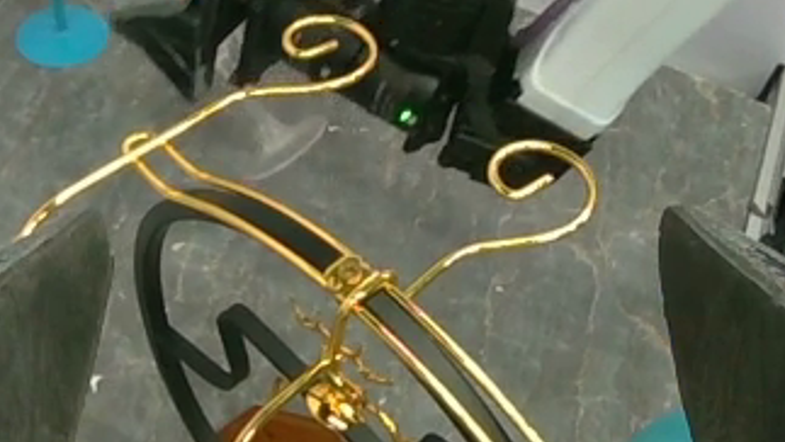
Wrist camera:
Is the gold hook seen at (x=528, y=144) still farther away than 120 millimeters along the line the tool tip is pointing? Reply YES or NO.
YES

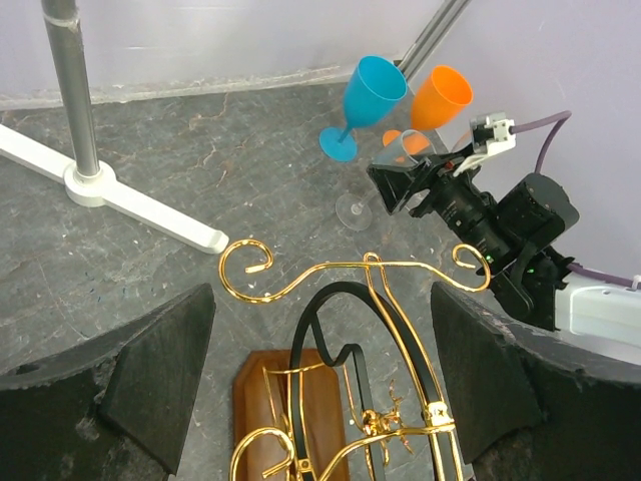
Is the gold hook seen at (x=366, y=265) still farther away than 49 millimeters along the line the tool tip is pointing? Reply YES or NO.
YES

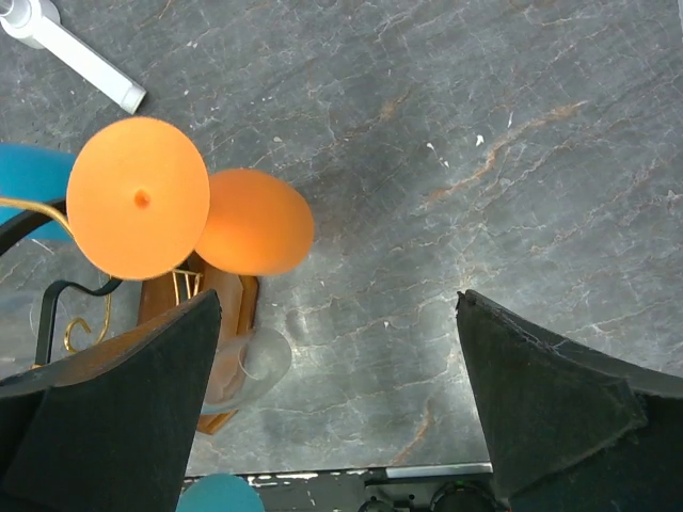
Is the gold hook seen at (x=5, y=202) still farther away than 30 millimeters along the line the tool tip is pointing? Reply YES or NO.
YES

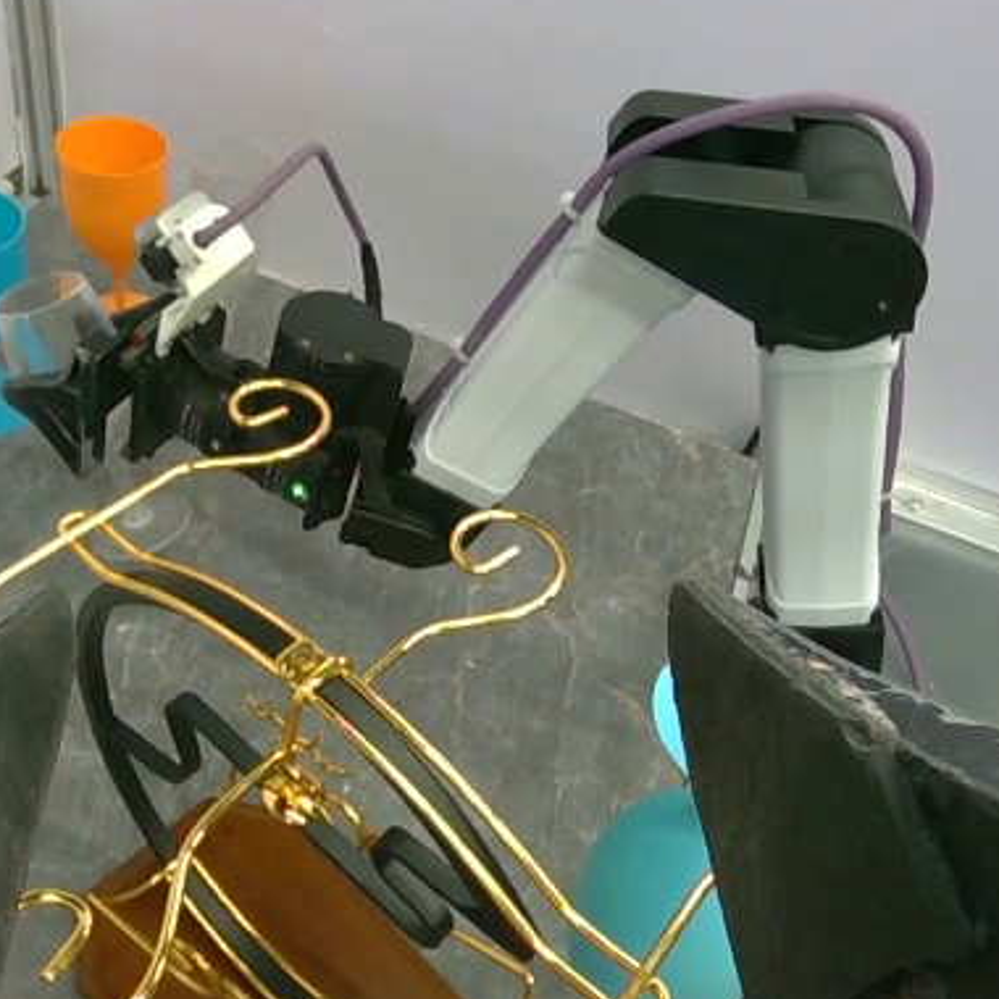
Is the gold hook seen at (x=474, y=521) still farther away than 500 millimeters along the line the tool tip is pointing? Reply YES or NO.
NO

